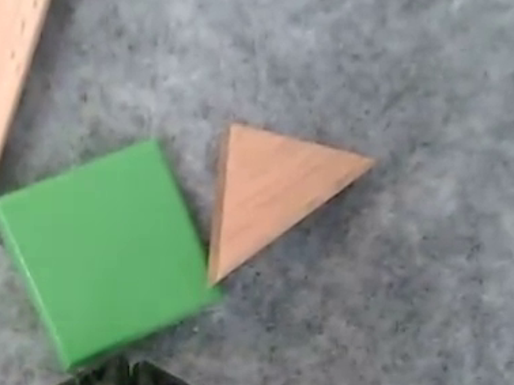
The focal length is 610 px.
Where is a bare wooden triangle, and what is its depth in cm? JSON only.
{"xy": [269, 189], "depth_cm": 12.6}
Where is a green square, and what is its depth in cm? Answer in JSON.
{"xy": [104, 252], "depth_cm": 11.9}
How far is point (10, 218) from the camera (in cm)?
11.5
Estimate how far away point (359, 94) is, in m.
0.139
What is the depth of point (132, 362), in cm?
12.9
